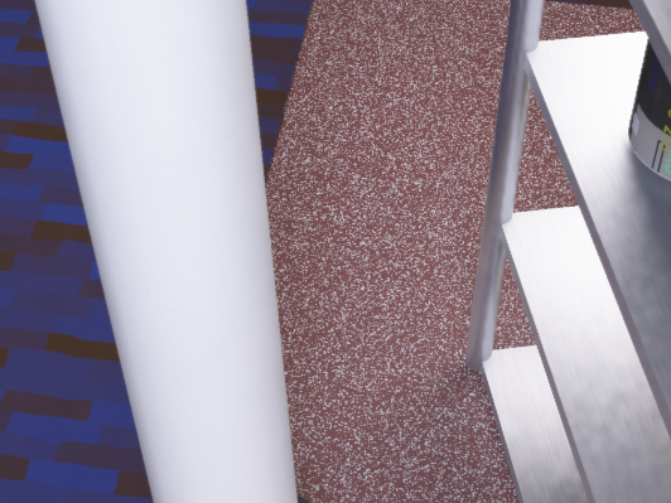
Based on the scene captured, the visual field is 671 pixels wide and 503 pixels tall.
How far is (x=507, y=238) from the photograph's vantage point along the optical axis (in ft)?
2.83

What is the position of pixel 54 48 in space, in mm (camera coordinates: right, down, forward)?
(-85, -62, 431)

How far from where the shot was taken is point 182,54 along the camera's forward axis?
42.1cm

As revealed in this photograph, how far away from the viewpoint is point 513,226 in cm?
86.8

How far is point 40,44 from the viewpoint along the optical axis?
2573 mm

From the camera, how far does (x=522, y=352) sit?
0.97 metres

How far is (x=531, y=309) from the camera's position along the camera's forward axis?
32.36 inches

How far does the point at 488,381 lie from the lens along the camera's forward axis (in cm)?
95.4

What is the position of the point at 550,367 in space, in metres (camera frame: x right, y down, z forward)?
(0.120, 0.065, 0.793)

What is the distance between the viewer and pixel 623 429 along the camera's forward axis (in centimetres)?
76.4

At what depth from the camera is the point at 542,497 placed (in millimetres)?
891
